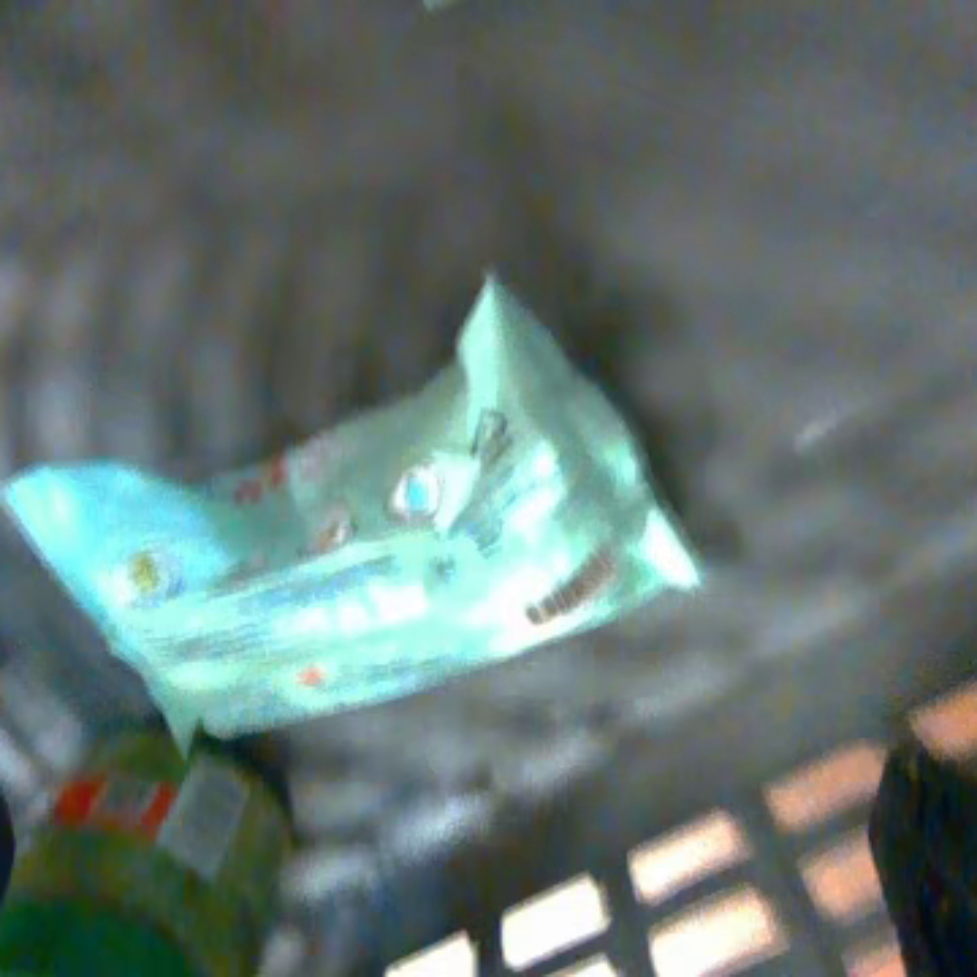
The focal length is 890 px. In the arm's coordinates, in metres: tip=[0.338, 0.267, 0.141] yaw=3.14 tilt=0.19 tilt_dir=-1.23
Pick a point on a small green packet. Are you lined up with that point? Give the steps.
Small green packet: at (441, 538)
Going straight down, the gripper lands at: (472, 547)
Gap right in the picture ≈ -0.007 m
Gap up in the picture ≈ 0.002 m
Picture right, in the arm's axes = (cos(yaw), sin(yaw)) = (cos(3.14), sin(3.14)) = (-1.000, 0.002)
Picture up, in the arm's axes = (-sin(yaw), cos(yaw)) = (-0.002, -1.000)
Move = gap right × picture right + gap up × picture up = -0.007 × (-1.000, 0.002) + 0.002 × (-0.002, -1.000) = (0.007, -0.002) m
Goal = tip + move = (0.338, 0.267) + (0.007, -0.002) = (0.345, 0.265) m
Distance to move = √(0.007² + (-0.002)²) = 0.007 m
Lined up (within 0.02 m)? 0.007 < 0.02, so yes
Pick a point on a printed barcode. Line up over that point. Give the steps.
Printed barcode: at (194, 839)
Going straight down, the gripper lands at: (472, 547)
Gap right in the picture ≈ -0.059 m
Gap up in the picture ≈ -0.065 m
Picture right, in the arm's axes = (cos(yaw), sin(yaw)) = (cos(3.14), sin(3.14)) = (-1.000, 0.002)
Picture up, in the arm's axes = (-sin(yaw), cos(yaw)) = (-0.002, -1.000)
Move = gap right × picture right + gap up × picture up = -0.059 × (-1.000, 0.002) + (-0.065) × (-0.002, -1.000) = (0.059, 0.065) m
Goal = tip + move = (0.338, 0.267) + (0.059, 0.065) = (0.397, 0.332) m
Distance to move = √(0.059² + 0.065²) = 0.088 m
Lined up to begin with (within 0.02 m)? 0.088 ≥ 0.02, so no
